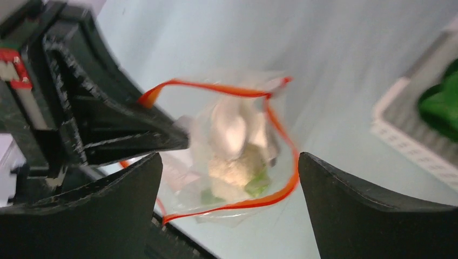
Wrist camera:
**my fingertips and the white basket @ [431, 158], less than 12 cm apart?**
no

